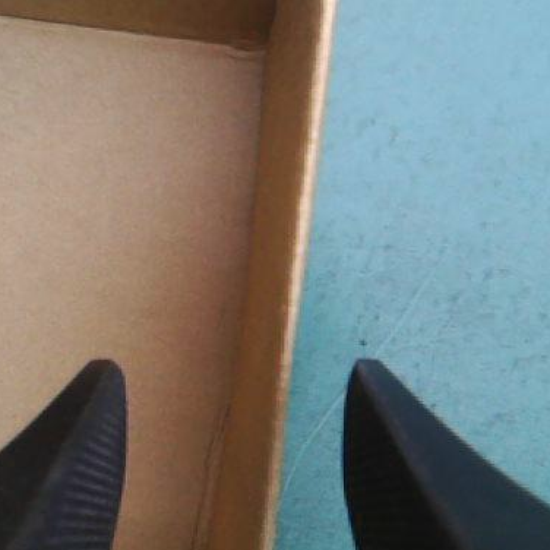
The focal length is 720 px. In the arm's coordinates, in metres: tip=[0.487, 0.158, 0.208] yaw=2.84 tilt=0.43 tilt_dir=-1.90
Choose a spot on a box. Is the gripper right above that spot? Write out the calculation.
Box: at (38, 117)
Going straight down, the gripper lands at: (221, 341)
Offset right in the picture ≈ -0.062 m
Offset up in the picture ≈ 0.073 m
Picture right, in the arm's axes = (cos(yaw), sin(yaw)) = (cos(2.84), sin(2.84)) = (-0.955, 0.297)
Picture up, in the arm's axes = (-sin(yaw), cos(yaw)) = (-0.297, -0.955)
Move = offset right × picture right + offset up × picture up = -0.062 × (-0.955, 0.297) + 0.073 × (-0.297, -0.955) = (0.038, -0.088) m
Goal = tip + move = (0.487, 0.158) + (0.038, -0.088) = (0.525, 0.070) m
Distance to move = √(0.038² + (-0.088)²) = 0.096 m
Lined up (within 0.02 m)? 0.096 ≥ 0.02, so no
